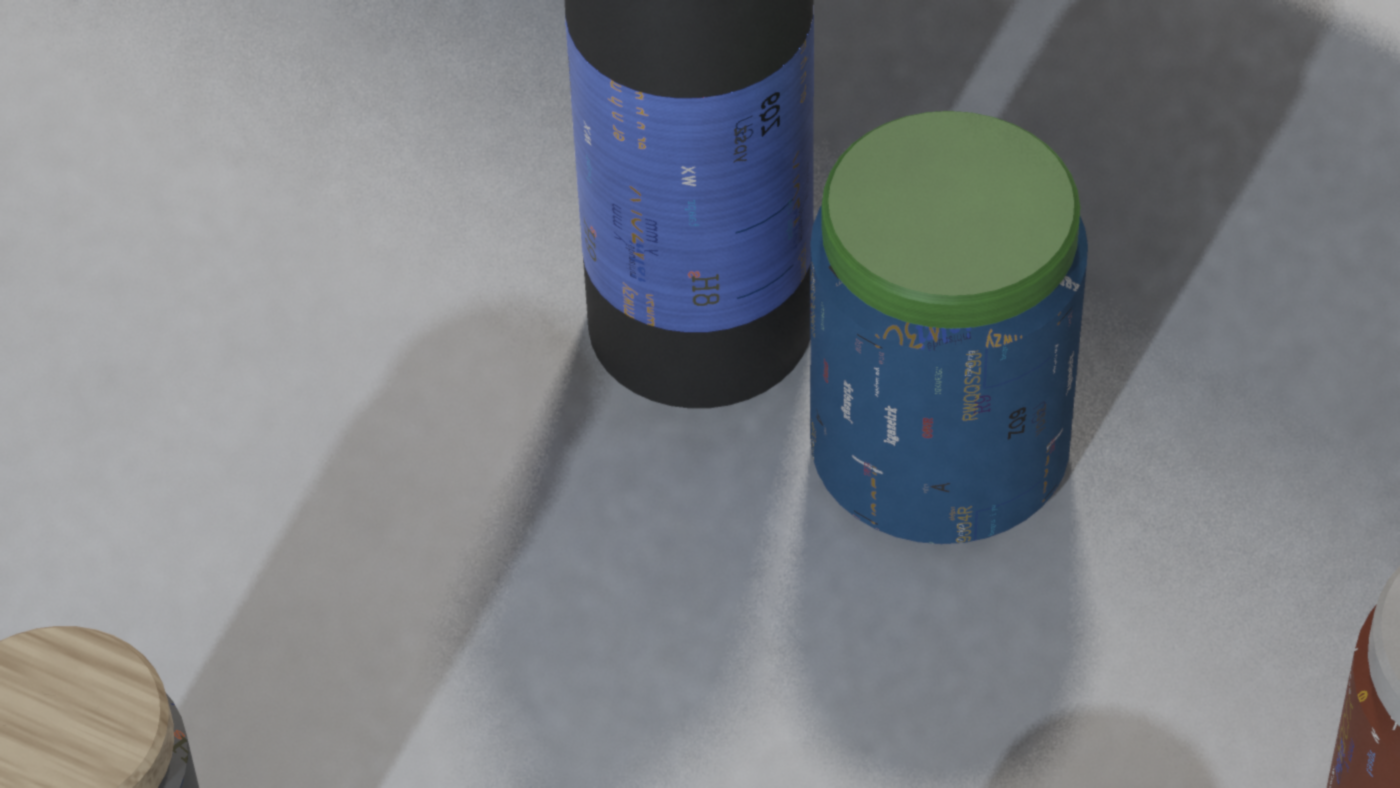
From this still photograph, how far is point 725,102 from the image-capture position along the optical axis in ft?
3.647

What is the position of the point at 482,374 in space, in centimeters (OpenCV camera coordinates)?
(-7.3, -0.7, 123.7)

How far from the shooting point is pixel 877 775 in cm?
113.5

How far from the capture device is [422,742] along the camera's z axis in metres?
1.146

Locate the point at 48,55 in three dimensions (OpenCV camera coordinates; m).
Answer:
(-0.234, -0.122, 1.333)

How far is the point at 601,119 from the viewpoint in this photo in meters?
1.132

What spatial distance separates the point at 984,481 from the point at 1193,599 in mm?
79

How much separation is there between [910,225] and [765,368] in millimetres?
124

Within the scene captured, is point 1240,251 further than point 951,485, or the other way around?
point 1240,251

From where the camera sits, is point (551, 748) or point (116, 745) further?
point (551, 748)

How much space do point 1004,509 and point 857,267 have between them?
11.5cm

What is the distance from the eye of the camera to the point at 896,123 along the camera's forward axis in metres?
1.136

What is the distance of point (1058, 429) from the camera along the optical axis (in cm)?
116.6

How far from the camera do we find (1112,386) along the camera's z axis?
1228 millimetres

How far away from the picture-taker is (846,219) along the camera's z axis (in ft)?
3.650

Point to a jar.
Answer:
(945, 326)

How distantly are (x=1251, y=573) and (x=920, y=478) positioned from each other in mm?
114
